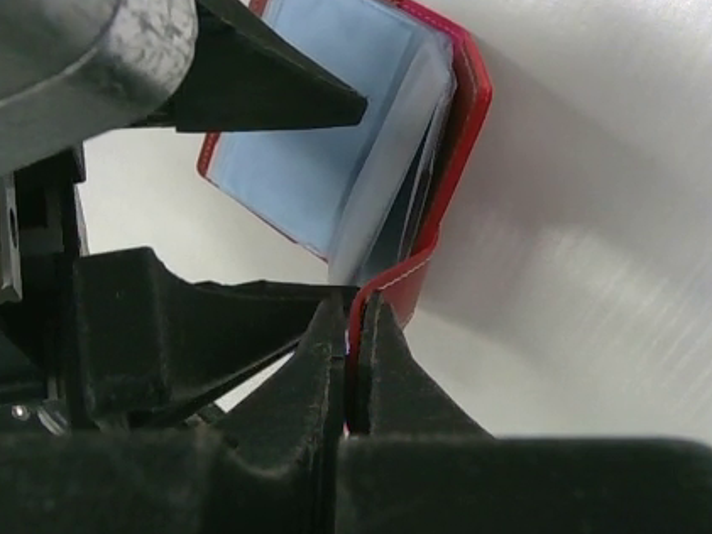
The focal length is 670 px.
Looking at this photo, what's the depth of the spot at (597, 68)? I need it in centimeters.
19

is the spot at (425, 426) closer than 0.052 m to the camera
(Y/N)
N

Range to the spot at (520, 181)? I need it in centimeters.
22

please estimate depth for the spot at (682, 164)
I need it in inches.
7

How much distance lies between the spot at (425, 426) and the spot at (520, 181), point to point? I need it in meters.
0.15

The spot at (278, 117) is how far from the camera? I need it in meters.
0.20

